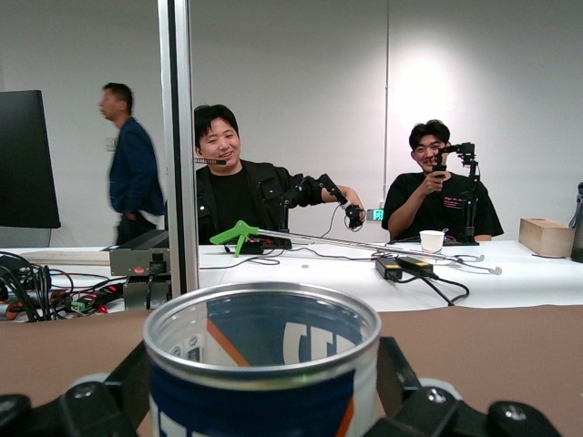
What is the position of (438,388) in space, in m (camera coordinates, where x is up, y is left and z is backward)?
(-0.054, -0.047, -0.113)

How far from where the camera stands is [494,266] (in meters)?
0.996

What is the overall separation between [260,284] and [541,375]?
1.559ft

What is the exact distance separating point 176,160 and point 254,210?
0.948 metres

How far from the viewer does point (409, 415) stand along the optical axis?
0.304ft

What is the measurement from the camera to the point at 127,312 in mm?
614

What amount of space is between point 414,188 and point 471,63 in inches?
98.58

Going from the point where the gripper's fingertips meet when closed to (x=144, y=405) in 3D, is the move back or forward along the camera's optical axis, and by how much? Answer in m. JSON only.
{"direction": "back", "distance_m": 0.037}

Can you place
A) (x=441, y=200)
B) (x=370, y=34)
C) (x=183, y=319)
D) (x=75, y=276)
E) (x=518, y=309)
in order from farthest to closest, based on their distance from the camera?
(x=370, y=34), (x=441, y=200), (x=75, y=276), (x=518, y=309), (x=183, y=319)

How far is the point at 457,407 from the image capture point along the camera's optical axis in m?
0.100

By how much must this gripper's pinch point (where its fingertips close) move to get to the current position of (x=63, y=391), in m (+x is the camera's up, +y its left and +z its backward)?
(-0.138, 0.262, -0.248)

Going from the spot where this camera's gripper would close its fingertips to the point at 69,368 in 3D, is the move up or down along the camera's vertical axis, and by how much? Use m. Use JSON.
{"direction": "down", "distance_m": 0.130}

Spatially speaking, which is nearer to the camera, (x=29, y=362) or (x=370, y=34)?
(x=29, y=362)

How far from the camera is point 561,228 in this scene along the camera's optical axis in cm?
109.8

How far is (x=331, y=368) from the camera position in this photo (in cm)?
8.8

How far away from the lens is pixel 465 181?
1486mm

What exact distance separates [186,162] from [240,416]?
50.9cm

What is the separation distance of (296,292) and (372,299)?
63.1cm

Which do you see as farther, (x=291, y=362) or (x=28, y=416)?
(x=291, y=362)

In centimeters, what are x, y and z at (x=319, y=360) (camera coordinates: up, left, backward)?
(-3.5, -0.6, -8.8)

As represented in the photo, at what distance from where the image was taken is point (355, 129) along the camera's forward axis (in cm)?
348.2

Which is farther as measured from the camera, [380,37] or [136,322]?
[380,37]

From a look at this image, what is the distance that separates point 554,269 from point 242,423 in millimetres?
1145

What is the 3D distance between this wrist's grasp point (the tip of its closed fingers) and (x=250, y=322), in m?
0.028

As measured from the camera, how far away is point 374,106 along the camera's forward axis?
3.456 meters

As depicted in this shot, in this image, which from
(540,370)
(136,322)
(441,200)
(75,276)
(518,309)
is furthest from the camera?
(441,200)

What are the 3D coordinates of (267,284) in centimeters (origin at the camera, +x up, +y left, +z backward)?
(-2.6, 1.1, -15.0)
